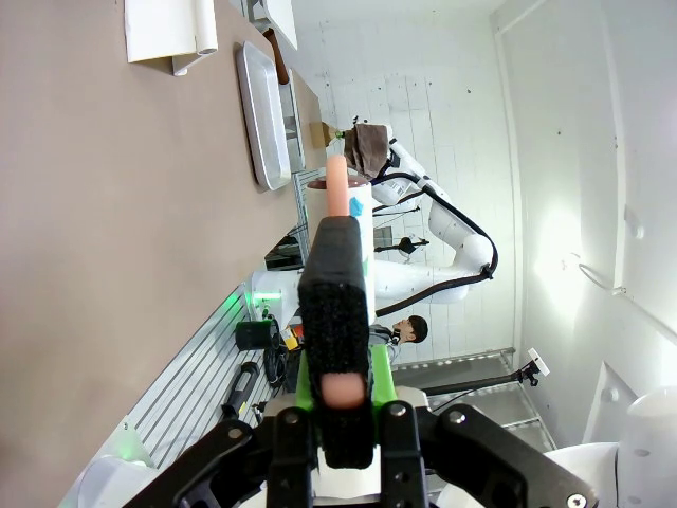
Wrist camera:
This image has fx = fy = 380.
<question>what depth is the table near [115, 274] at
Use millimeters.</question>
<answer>Around 330 millimeters.</answer>
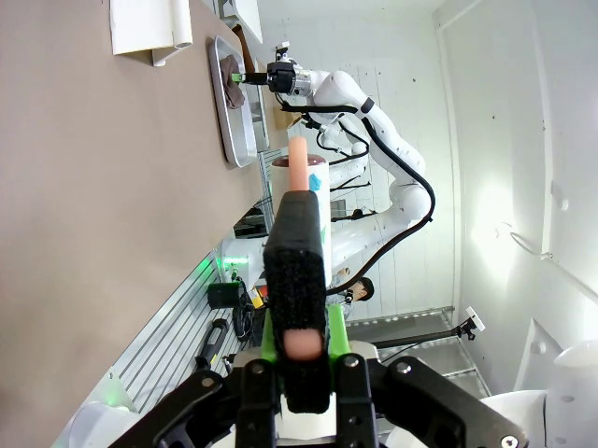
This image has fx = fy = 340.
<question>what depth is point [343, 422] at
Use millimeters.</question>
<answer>Around 77 millimeters.</answer>
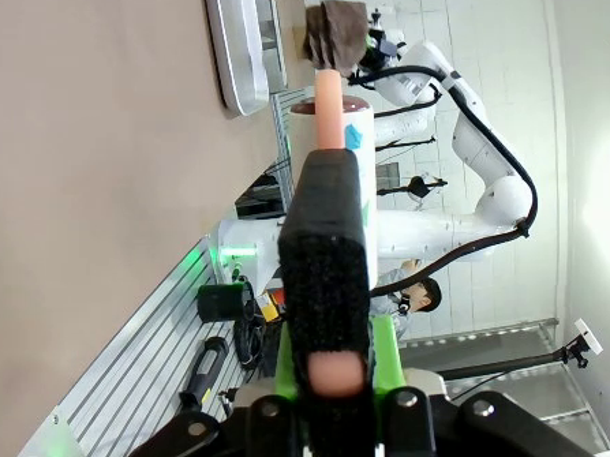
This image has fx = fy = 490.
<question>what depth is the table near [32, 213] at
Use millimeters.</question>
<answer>Around 334 millimeters.</answer>
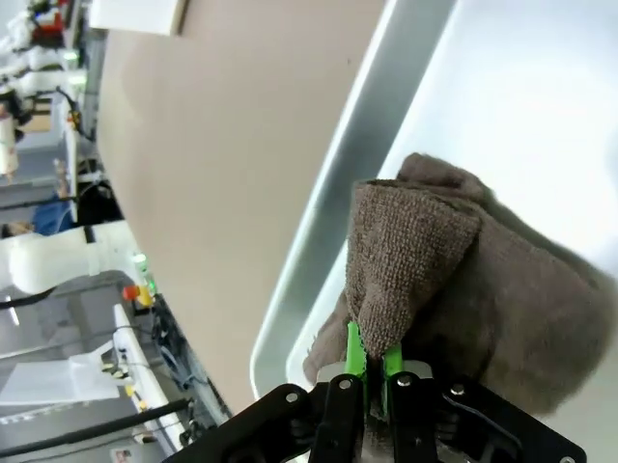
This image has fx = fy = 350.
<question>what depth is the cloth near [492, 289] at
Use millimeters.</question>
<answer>Around 116 millimeters.</answer>
